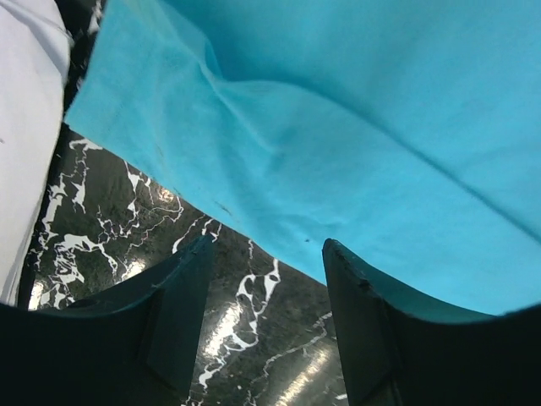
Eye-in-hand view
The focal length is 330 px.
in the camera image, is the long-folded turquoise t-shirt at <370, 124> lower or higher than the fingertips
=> In the camera image, the long-folded turquoise t-shirt at <370, 124> appears higher than the fingertips.
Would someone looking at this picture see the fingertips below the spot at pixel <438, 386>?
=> No.
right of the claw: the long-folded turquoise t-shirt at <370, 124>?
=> yes
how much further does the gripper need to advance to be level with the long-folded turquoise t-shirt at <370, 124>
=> 7.4 cm or so.
